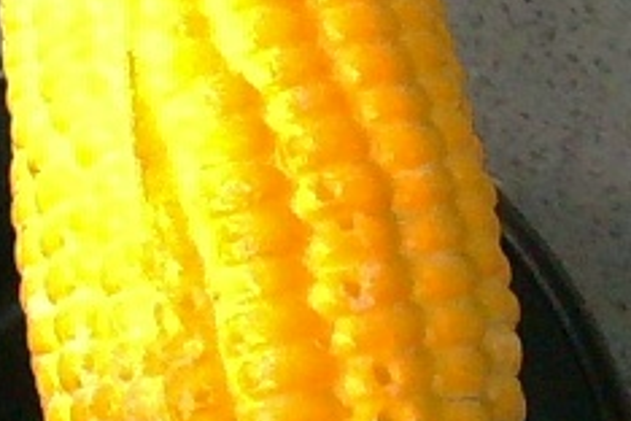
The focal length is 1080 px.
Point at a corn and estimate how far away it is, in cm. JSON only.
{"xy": [271, 311], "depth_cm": 8.5}
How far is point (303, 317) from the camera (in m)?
0.085
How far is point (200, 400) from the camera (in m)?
0.085
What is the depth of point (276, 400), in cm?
8.4
